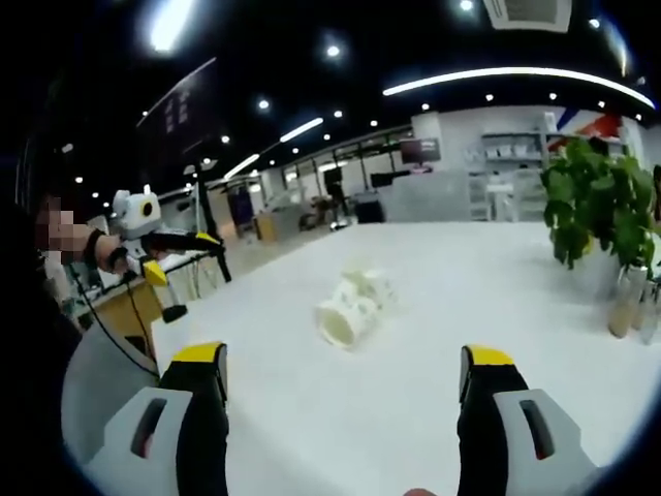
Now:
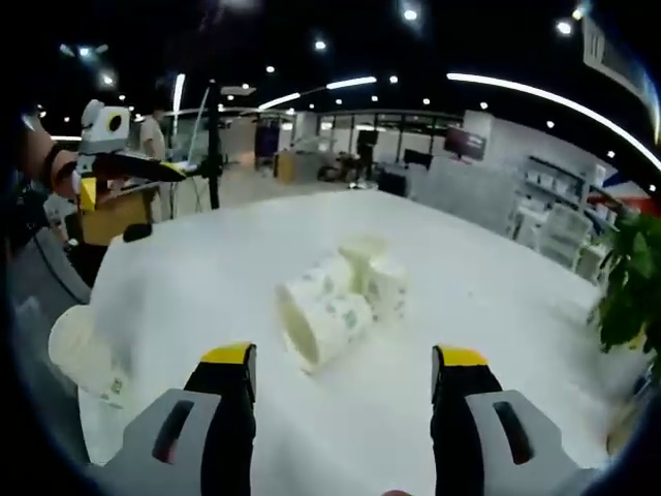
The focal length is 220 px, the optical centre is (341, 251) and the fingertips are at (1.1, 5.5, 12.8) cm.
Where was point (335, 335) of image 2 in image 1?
[357, 318]
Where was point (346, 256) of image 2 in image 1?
[348, 277]
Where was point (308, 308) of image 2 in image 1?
[338, 309]
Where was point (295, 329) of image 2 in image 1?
[333, 326]
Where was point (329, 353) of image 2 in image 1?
[357, 330]
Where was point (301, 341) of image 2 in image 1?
[338, 332]
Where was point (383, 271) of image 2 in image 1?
[372, 276]
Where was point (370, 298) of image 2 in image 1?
[370, 295]
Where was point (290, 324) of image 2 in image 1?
[329, 326]
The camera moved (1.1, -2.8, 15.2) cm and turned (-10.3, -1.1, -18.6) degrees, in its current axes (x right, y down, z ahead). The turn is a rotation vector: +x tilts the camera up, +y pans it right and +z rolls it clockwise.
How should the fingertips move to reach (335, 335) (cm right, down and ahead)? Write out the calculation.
In image 1: (357, 318)
Lens distortion: small
With the camera's turn undone = (357, 318) rotated by (10.3, 1.1, 18.6) degrees = (345, 279)
Disparity in y = 279 - 335 = -56 px
Pixels from centre = 279 - 251 = 28 px
Depth = (focal length × move down - pixels from centre × move ahead) / disparity = (220 × (-2.8) - 28 × 15.2) / (-56) = (-616 - 425.6) / (-56) = -1041.6 / (-56) = 18.6 cm
Right of the camera ≈ -0.5 cm
Down from the camera ≈ 7.5 cm
Offset = (right, down, depth) - fingertips = (-0.5, 7.5, 18.6) - (1.1, 5.5, 12.8) = (-1.6, 2.0, 5.8) cm
Between the fingers? no
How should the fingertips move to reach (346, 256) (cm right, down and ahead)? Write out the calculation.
In image 1: (348, 277)
Lens distortion: small
With the camera's turn undone = (348, 277) rotated by (10.3, 1.1, 18.6) degrees = (350, 240)
Disparity in y = 240 - 256 = -16 px
Pixels from centre = 240 - 251 = -11 px
Depth = (focal length × move down - pixels from centre × move ahead) / disparity = (220 × (-2.8) - (-11) × 15.2) / (-16) = (-616 - (-167.2)) / (-16) = -448.8 / (-16) = 28.1 cm
Right of the camera = (x - centre x) × depth / focal length = (346 - 341) × 28.1 / 220 = 0.6 cm
Down from the camera = (y - centre y) × depth / focal length = (256 - 251) × 28.1 / 220 = 0.6 cm
Offset = (right, down, depth) - fingertips = (0.6, 0.6, 28.1) - (1.1, 5.5, 12.8) = (-0.5, -4.9, 15.3) cm
Between the fingers? no
